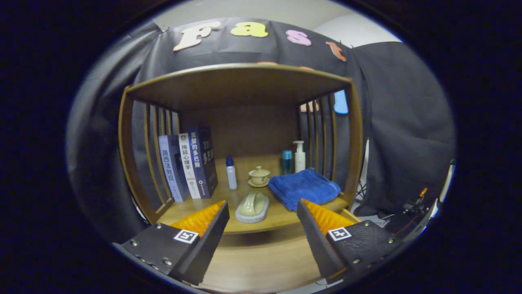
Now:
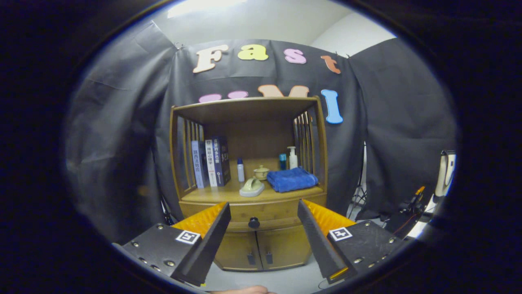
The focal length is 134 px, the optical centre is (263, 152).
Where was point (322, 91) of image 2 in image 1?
hidden
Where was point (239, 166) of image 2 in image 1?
[230, 169]
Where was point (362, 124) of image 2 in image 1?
[367, 117]
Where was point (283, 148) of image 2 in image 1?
[287, 143]
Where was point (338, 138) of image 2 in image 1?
[343, 130]
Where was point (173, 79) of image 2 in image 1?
[149, 60]
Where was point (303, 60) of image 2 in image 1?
[308, 42]
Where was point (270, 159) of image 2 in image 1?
[269, 157]
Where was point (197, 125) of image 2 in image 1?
[168, 112]
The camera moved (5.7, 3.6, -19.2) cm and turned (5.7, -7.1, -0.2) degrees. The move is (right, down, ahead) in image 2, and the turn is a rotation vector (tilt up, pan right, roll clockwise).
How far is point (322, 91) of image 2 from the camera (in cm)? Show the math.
Match in image 1: hidden, so can't triangulate
Estimated depth ≈ 83.0 cm
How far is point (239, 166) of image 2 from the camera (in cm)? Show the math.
Match in image 1: (230, 169)
Lens distortion: small
Corrected for the turn = (230, 169) rotated by (-5.7, 7.1, 0.2) degrees = (247, 182)
Parallax in y = 182 − 166 = 16 px
Pixels from centre = 182 − 152 = 30 px
Depth = (focal length × move down − pixels from centre × move ahead) ÷ parallax = (134 × 3.6 − 30 × (-19.2)) ÷ 16 = (482.4 − (-576)) ÷ 16 = 1058.4 ÷ 16 = 66.2 cm
